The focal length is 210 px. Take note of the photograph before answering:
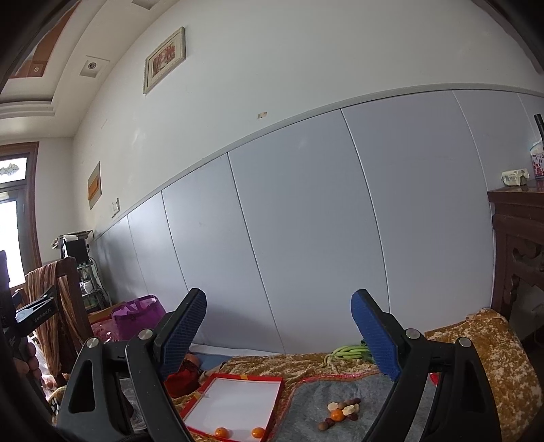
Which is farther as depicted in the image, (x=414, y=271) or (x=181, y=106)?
(x=181, y=106)

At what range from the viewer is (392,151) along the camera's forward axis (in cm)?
44.3

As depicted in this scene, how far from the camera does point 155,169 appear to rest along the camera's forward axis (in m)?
0.802

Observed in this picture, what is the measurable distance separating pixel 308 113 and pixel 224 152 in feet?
0.972

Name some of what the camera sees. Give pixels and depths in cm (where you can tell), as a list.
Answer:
- dark wooden cabinet (517, 258)
- grey mat (306, 415)
- red-rimmed white tray (235, 398): 48.6 cm

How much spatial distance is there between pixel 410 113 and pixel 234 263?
0.709 metres

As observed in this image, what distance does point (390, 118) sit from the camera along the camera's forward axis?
1.393 ft

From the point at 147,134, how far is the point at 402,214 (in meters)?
1.116

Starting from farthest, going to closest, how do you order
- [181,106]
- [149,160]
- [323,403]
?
[149,160] > [181,106] > [323,403]

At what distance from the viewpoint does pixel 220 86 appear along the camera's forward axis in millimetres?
605

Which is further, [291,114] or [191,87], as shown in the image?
[191,87]

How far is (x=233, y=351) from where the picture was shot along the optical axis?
759 millimetres

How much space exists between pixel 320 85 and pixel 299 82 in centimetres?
6.7

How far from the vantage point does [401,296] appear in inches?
19.60

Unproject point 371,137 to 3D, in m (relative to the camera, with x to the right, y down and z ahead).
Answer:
(0.242, -0.250, 0.457)

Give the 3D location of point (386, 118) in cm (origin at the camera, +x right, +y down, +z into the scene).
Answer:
(28.4, -30.1, 42.9)

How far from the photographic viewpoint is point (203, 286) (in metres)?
0.782

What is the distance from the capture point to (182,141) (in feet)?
2.335
